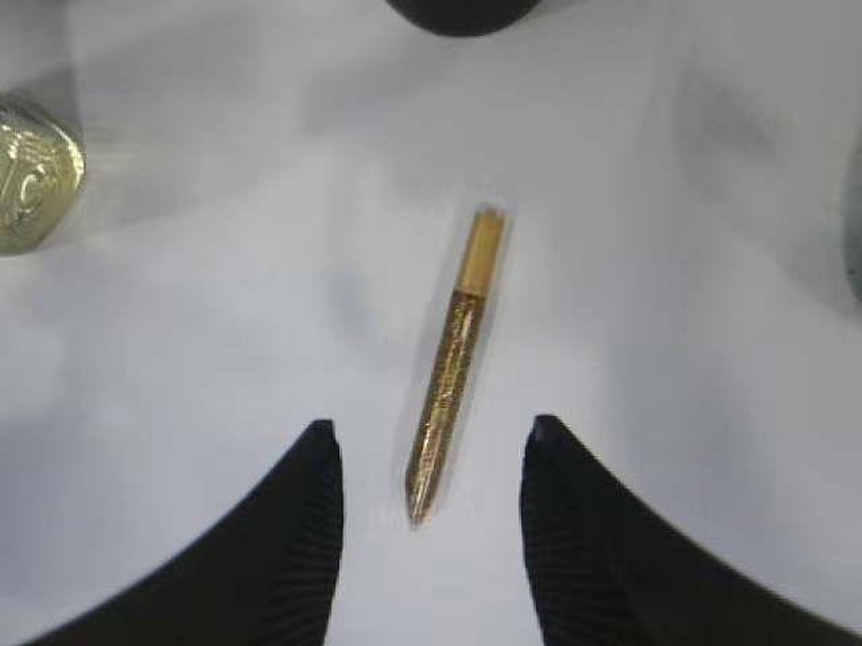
Tell me how wide the gold glue stick at pixel (454, 365) is. [metres] Answer in JSON. Answer: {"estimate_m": 0.014}
How long is the gold glue stick at pixel (454, 365) physically, in metres? Answer in JSON. Answer: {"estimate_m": 0.129}
Compute the depth of the gold glue stick at pixel (454, 365) in camera coordinates. [metres] Answer in JSON. Answer: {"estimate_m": 0.262}
